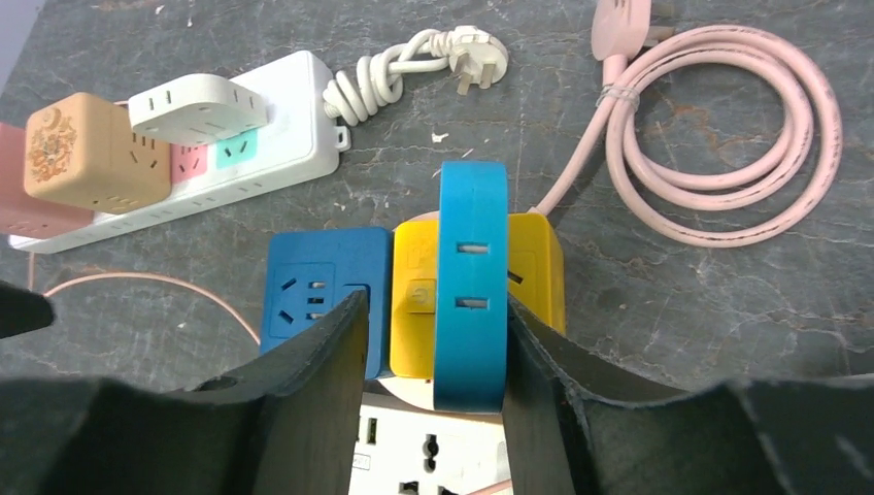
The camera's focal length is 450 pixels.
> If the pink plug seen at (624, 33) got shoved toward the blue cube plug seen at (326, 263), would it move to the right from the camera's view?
no
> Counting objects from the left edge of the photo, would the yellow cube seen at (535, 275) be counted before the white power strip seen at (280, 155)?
no
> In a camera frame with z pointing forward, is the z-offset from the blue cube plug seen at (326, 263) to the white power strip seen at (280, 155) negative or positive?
positive
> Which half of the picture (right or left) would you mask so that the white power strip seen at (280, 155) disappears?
left
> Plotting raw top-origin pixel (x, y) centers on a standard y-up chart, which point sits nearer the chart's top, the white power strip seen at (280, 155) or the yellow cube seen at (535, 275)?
the yellow cube
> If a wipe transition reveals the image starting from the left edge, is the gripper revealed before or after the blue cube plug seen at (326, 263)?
after
